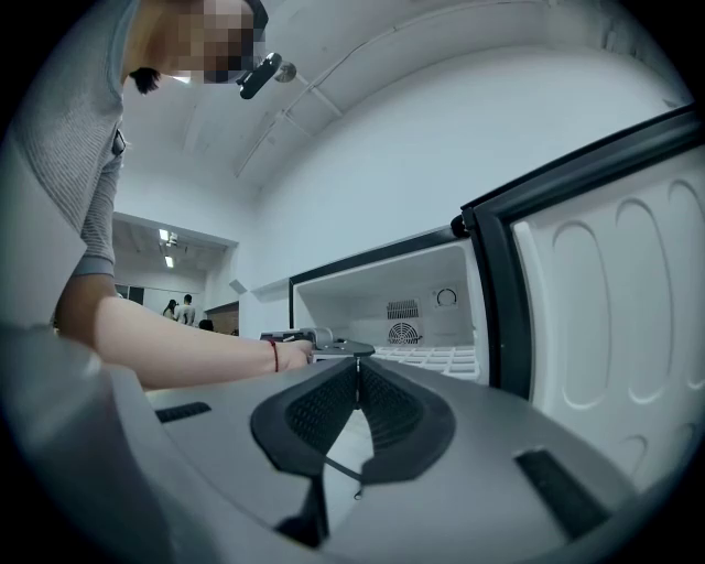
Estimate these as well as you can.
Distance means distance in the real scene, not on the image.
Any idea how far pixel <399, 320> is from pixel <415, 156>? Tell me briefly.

Somewhere around 960 mm.

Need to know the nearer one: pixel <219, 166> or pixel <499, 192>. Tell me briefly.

Pixel <499, 192>.

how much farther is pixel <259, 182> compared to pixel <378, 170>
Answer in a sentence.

It's 1259 mm deeper.

